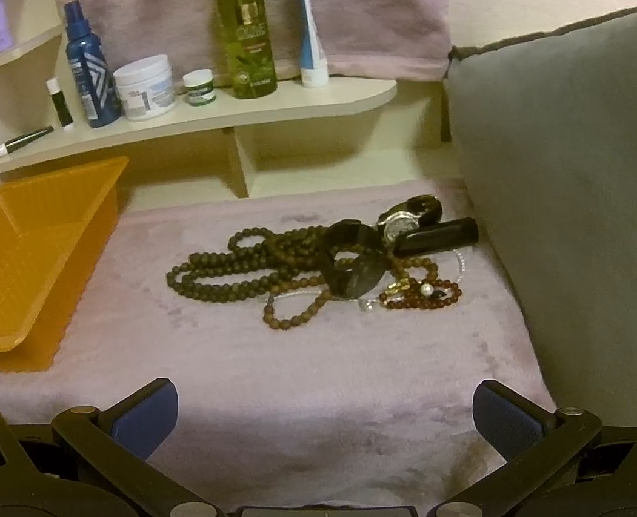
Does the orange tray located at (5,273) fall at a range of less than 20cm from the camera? No.
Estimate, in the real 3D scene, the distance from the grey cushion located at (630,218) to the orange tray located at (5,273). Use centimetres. 58.2cm.
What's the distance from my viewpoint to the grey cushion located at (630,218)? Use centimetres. 22.1cm.
